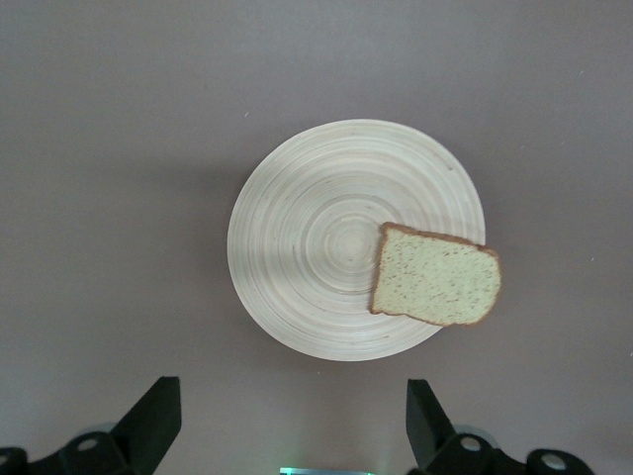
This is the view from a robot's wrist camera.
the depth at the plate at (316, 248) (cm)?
~47.0 centimeters
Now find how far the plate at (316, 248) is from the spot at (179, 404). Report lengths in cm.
~32.4 centimeters
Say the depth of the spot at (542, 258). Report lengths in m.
~0.497 meters
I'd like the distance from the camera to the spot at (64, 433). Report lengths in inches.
~22.5 inches
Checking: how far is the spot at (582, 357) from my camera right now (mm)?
~554 millimeters
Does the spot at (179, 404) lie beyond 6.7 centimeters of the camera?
yes
